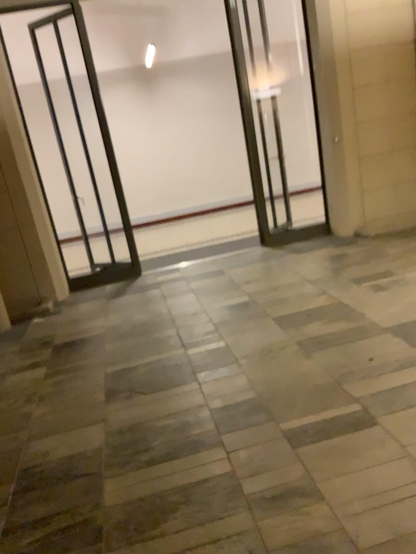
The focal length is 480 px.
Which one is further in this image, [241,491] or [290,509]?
[241,491]

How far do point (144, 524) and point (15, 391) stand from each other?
1767mm

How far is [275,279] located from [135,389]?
7.00ft

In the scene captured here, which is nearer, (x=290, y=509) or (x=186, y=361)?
(x=290, y=509)

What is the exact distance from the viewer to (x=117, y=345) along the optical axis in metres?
3.84

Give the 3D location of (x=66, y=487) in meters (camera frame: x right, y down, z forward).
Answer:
(-0.68, 1.01, 2.28)

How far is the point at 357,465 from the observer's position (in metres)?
2.09

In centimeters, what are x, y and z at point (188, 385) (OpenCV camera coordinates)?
(-12, 69, 303)

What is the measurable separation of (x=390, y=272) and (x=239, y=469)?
279cm

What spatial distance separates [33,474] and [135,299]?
2.60m

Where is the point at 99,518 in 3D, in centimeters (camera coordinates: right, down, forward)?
(-47, 104, 205)

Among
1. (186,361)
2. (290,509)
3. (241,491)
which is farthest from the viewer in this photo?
(186,361)

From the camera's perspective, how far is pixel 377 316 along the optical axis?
3494mm

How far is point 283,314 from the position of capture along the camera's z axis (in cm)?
386

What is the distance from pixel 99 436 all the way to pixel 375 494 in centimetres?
146

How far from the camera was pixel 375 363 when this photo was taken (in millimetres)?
2877

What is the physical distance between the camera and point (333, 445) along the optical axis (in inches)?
88.2

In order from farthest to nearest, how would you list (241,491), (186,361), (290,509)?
(186,361) → (241,491) → (290,509)

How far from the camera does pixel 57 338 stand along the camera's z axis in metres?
4.22

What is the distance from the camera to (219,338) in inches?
143

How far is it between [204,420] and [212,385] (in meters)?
0.38

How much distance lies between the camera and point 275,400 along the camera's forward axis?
2680mm
